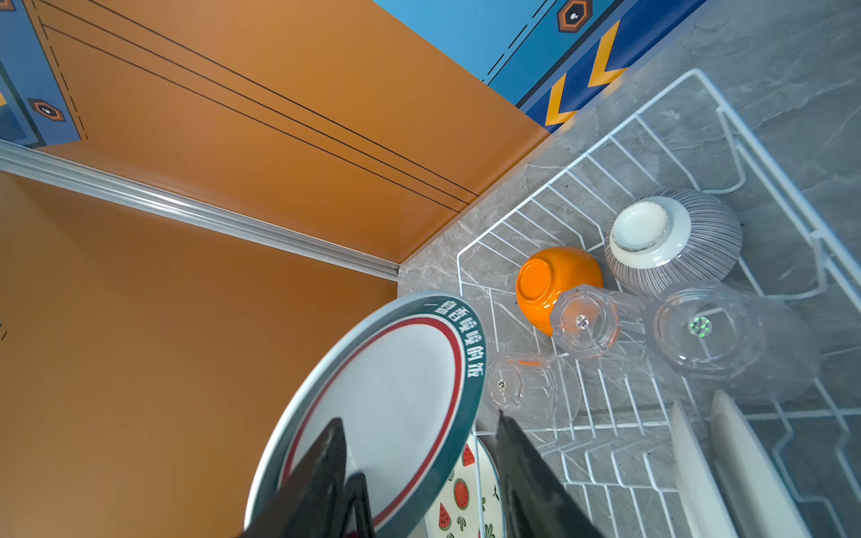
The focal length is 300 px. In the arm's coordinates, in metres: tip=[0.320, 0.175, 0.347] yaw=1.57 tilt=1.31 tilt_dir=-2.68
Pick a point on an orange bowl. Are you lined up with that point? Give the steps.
Orange bowl: pixel (554, 284)
Going straight down, the gripper lands at: (690, 447)
Offset right in the image ≈ -0.098 m
Offset up in the image ≈ 0.168 m
Image right, in the arm's axes = (cos(yaw), sin(yaw)) = (cos(1.57), sin(1.57)) = (0.001, 1.000)
Image up, in the arm's axes = (-sin(yaw), cos(yaw)) = (-1.000, 0.001)
Move = offset right × image right + offset up × image up = -0.098 × (0.001, 1.000) + 0.168 × (-1.000, 0.001) = (-0.168, -0.098) m
Goal = tip + move = (0.320, 0.175) + (-0.168, -0.098) = (0.152, 0.077) m
Length of the move = √((-0.168)² + (-0.098)²) = 0.194 m
Lined up (within 0.02 m)? 0.194 ≥ 0.02, so no
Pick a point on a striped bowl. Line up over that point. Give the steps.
Striped bowl: pixel (671, 238)
Going straight down, the gripper lands at: (690, 447)
Offset right in the image ≈ 0.024 m (as if seen from straight overhead; perspective puts the point's pixel left of the landing spot)
Offset up in the image ≈ 0.156 m
Image right, in the arm's axes = (cos(yaw), sin(yaw)) = (cos(1.57), sin(1.57)) = (0.001, 1.000)
Image up, in the arm's axes = (-sin(yaw), cos(yaw)) = (-1.000, 0.001)
Move = offset right × image right + offset up × image up = 0.024 × (0.001, 1.000) + 0.156 × (-1.000, 0.001) = (-0.156, 0.024) m
Goal = tip + move = (0.320, 0.175) + (-0.156, 0.024) = (0.164, 0.199) m
Length of the move = √((-0.156)² + 0.024²) = 0.158 m
Lined up already (within 0.02 m)? 0.158 ≥ 0.02, so no
